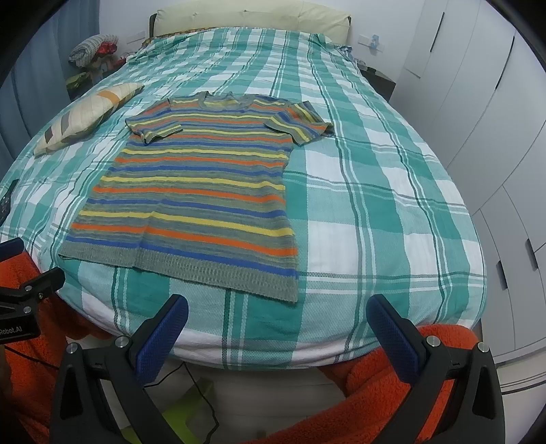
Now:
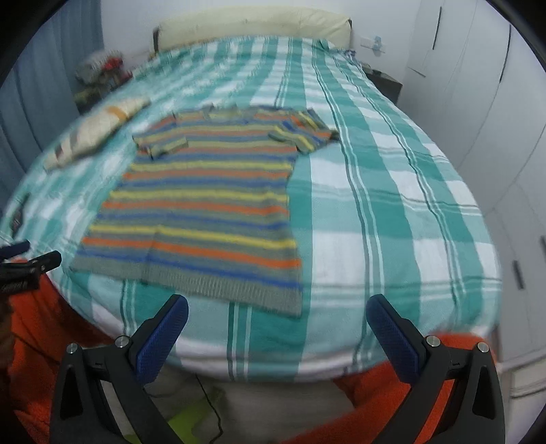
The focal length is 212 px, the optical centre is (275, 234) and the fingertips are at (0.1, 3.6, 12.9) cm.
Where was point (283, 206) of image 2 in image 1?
[279, 195]
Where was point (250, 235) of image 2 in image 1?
[247, 223]
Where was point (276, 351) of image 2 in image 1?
[271, 339]
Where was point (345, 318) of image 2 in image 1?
[339, 307]
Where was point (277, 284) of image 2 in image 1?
[274, 273]
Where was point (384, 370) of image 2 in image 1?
[376, 358]
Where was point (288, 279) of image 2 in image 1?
[285, 267]
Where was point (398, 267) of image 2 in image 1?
[389, 260]
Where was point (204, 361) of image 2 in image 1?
[198, 350]
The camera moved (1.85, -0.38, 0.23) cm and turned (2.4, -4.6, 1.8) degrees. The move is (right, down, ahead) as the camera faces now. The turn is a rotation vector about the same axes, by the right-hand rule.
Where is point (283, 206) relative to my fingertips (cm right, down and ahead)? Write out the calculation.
Same point in image 1: (279, 195)
Lens distortion: small
With the camera's turn undone = (279, 195) rotated by (-2.4, 4.6, -1.8) degrees = (295, 204)
Disparity in x = 295 - 283 = 12 px
Pixels from centre = 295 - 275 = 20 px
Depth = (focal length × move right - pixels from centre × move ahead) / disparity = (212 × 1.85 - 20 × 0.23) / 12 = (392.2 - 4.6) / 12 = 387.6 / 12 = 32.3 cm
Right of the camera = (x - centre x) × depth / focal length = (283 - 275) × 32.3 / 212 = 1.2 cm
Down from the camera = (y - centre y) × depth / focal length = (206 - 234) × 32.3 / 212 = -4.3 cm
Offset = (right, down, depth) - fingertips = (1.2, -4.3, 32.3) - (0.1, 3.6, 12.9) = (1.1, -7.9, 19.4) cm
Would closing now pinch that exact spot? no
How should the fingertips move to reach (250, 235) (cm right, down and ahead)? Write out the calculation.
Same point in image 1: (247, 223)
Lens distortion: small
With the camera's turn undone = (247, 223) rotated by (-2.4, 4.6, -1.8) degrees = (264, 233)
Disparity in x = 264 - 250 = 14 px
Pixels from centre = 264 - 275 = -11 px
Depth = (focal length × move right - pixels from centre × move ahead) / disparity = (212 × 1.85 - (-11) × 0.23) / 14 = (392.2 - (-2.53)) / 14 = 394.73 / 14 = 28.2 cm
Right of the camera = (x - centre x) × depth / focal length = (250 - 275) × 28.2 / 212 = -3.3 cm
Down from the camera = (y - centre y) × depth / focal length = (235 - 234) × 28.2 / 212 = 0.1 cm
Offset = (right, down, depth) - fingertips = (-3.3, 0.1, 28.2) - (0.1, 3.6, 12.9) = (-3.4, -3.5, 15.3) cm
Would closing now pinch that exact spot? no
